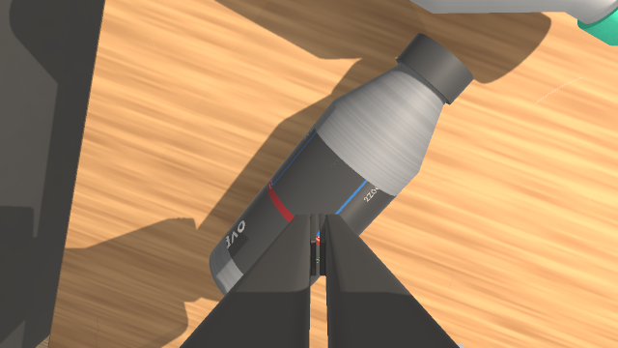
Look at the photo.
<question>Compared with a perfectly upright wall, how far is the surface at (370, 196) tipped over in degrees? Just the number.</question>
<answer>62</answer>
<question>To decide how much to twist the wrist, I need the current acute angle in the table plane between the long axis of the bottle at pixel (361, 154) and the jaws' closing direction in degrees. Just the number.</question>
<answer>51</answer>
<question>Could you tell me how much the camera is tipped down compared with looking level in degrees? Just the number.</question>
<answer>73</answer>
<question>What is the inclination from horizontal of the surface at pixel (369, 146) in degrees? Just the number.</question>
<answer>7</answer>
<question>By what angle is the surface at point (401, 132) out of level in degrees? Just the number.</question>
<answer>25</answer>
